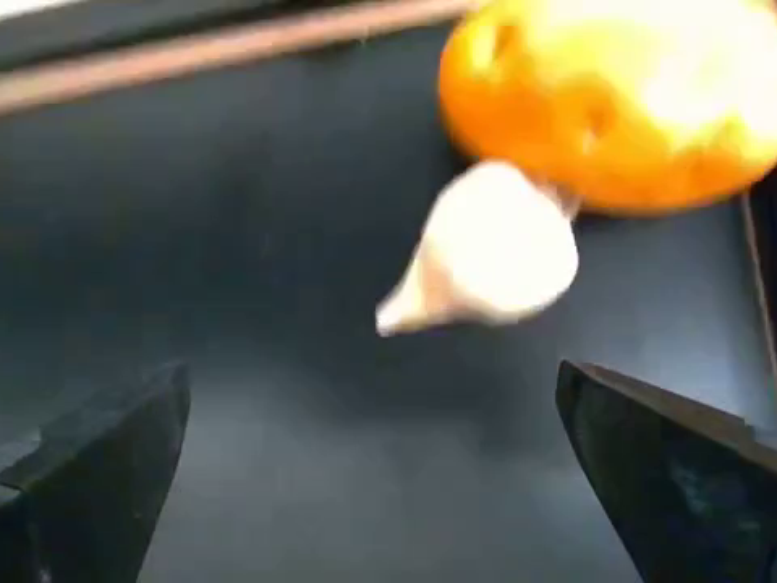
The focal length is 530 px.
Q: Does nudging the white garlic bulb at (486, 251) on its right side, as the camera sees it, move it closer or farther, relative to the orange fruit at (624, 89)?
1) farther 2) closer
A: 1
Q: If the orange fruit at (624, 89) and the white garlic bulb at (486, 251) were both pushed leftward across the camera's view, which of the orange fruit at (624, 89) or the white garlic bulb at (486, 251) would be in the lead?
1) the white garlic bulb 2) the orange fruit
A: 1
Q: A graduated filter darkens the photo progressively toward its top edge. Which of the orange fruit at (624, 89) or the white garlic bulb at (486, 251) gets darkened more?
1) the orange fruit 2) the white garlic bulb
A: 1
